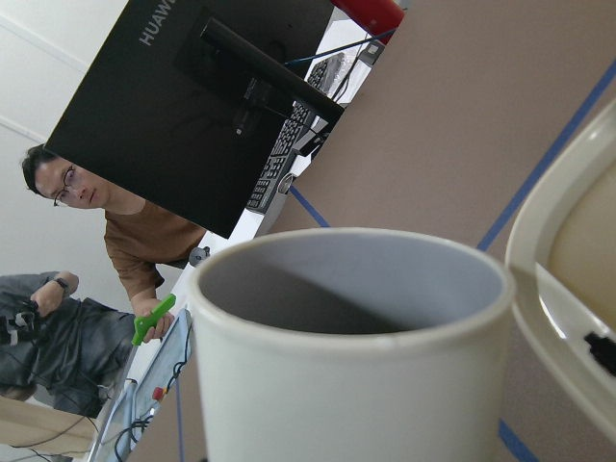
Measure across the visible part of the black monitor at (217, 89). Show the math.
Actual size ≈ 31.1 cm
Edge pixels: (109, 36), (282, 122)
Size in the image = √((282 - 109)² + (122 - 36)²) = 193 px
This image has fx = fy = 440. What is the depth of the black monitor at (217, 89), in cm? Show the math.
Distance from the camera = focal length · actual size / size in the image = 440 · 31.1 / 193 = 70.9 cm
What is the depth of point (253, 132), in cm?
80.1
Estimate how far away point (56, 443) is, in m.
1.459
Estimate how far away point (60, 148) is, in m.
0.645
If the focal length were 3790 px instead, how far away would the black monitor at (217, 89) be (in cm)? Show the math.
Distance from the camera = focal length · actual size / size in the image = 3790 · 31.1 / 193 = 610.7 cm
